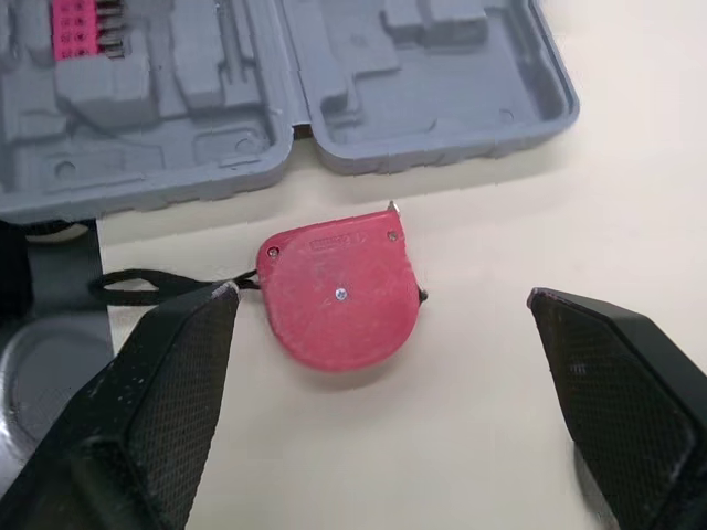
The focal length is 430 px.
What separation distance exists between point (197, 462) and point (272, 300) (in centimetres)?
8.1

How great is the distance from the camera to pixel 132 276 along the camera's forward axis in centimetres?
15.9

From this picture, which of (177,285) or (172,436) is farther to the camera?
(177,285)

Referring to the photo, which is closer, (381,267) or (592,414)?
(592,414)

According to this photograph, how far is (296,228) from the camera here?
17.3cm

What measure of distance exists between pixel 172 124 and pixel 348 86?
0.075 meters

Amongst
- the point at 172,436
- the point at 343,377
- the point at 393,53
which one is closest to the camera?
the point at 172,436

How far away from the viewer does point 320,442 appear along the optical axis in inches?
5.94

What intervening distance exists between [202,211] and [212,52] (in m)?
0.067

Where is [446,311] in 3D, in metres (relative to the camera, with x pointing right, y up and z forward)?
(0.036, -0.018, 0.170)

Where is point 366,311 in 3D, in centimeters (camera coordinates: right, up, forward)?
(0.4, -1.6, 15.5)

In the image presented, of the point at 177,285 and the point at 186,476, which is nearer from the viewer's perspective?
the point at 186,476

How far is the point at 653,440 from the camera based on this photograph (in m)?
0.062

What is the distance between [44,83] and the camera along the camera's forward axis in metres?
0.169

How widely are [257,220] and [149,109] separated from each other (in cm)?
6.2

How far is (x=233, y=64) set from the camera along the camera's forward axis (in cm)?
17.8

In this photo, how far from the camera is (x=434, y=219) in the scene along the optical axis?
0.592ft

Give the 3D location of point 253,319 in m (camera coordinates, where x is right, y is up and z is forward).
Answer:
(-0.038, -0.020, 0.160)

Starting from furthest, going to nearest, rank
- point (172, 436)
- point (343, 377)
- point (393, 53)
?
point (393, 53) > point (343, 377) > point (172, 436)

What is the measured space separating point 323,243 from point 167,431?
0.102 metres

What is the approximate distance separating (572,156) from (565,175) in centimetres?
1.1

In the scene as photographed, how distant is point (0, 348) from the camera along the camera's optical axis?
180 millimetres

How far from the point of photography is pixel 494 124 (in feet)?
0.634
